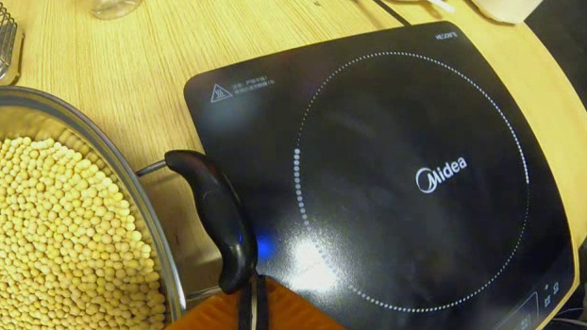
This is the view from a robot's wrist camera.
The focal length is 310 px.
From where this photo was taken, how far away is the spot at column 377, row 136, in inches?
The camera is 7.2 in from the spot at column 377, row 136.
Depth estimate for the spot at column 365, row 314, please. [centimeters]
I'd estimate 14.7 cm.
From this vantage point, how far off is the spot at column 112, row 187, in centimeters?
Approximately 16.4 cm.
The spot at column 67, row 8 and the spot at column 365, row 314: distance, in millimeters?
About 405 mm, straight-line.
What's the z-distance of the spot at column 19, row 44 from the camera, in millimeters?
184 mm.
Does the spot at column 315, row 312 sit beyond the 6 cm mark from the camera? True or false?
True.
